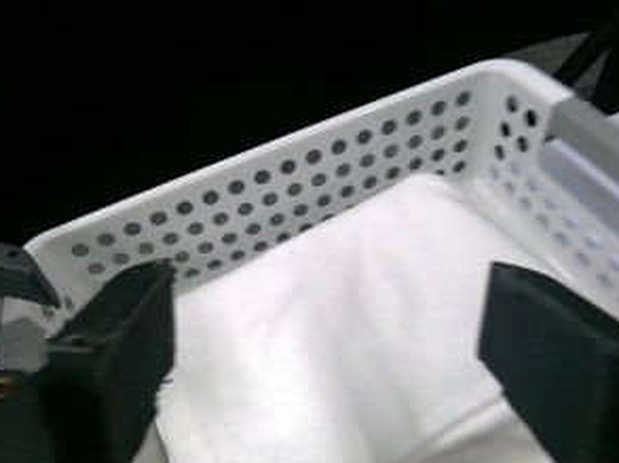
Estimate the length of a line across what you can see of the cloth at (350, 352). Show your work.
Real span ≈ 17.9 cm
Opposite edges: (168, 447), (534, 258)
Apparent span = √((534 − 168)² + (447 − 258)²) = 412 px
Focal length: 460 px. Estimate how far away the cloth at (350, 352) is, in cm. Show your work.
Distance from the camera = focal length × real span / apparent span = 460 × 17.9 / 412 = 20.0 cm
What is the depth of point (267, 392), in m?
0.205
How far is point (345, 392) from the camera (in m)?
0.188
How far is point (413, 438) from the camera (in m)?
0.167
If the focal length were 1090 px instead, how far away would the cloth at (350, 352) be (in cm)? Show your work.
Distance from the camera = focal length × real span / apparent span = 1090 × 17.9 / 412 = 47.4 cm
